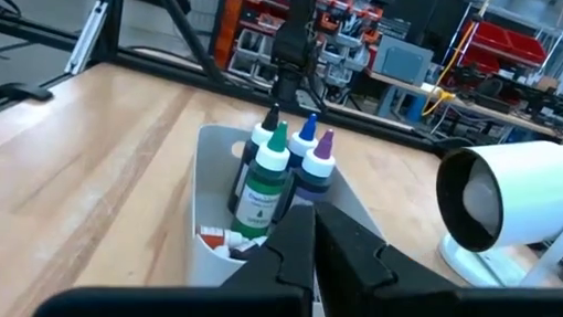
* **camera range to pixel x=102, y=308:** 3.5 cm
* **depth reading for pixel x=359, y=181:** 54.8 cm
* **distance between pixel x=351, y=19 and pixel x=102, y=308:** 234.9 cm
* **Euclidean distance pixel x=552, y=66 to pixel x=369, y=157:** 508.0 cm
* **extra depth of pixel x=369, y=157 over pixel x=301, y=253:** 58.2 cm
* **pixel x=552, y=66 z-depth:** 441.3 cm
